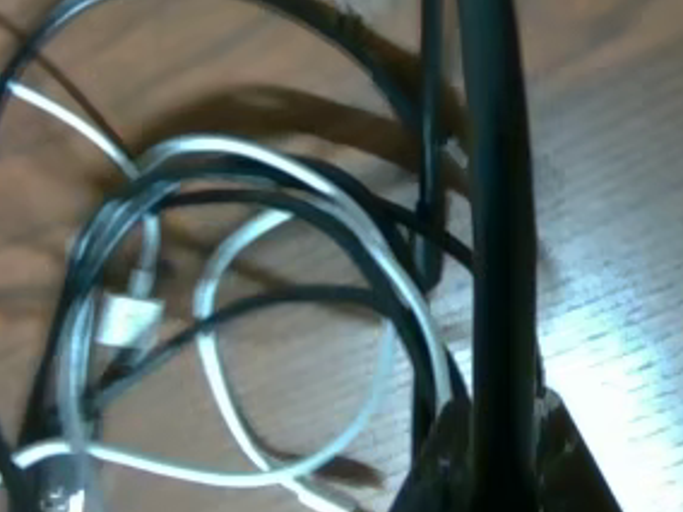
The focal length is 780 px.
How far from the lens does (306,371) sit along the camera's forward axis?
245 millimetres

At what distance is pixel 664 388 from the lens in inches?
8.36

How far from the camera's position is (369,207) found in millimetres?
216

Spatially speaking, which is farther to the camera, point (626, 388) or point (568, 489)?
point (626, 388)

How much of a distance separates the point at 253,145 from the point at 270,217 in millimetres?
21

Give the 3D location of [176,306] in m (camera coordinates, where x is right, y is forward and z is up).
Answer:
(-0.048, 0.250, -0.015)

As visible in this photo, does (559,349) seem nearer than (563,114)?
No

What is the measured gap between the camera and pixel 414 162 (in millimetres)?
211

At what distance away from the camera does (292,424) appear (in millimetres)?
254

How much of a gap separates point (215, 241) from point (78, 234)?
43 mm

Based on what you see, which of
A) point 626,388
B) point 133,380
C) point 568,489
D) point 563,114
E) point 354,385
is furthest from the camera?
point 133,380

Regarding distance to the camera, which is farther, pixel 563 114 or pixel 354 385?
pixel 354 385

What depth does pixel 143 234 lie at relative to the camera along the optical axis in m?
0.244

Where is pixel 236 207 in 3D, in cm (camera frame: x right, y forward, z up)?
(-2.9, 23.2, 1.4)

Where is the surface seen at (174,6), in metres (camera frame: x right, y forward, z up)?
(-0.044, 0.216, 0.068)

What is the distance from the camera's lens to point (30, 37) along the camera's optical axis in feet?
0.758

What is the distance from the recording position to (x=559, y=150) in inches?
7.78

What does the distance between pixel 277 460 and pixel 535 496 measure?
0.653ft

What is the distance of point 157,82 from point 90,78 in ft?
0.066

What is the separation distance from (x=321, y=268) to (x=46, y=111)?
0.091 m

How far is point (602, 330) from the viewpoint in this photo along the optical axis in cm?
21.2

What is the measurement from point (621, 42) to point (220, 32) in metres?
0.107

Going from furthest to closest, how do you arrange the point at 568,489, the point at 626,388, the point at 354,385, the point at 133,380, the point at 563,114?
the point at 133,380, the point at 354,385, the point at 626,388, the point at 563,114, the point at 568,489
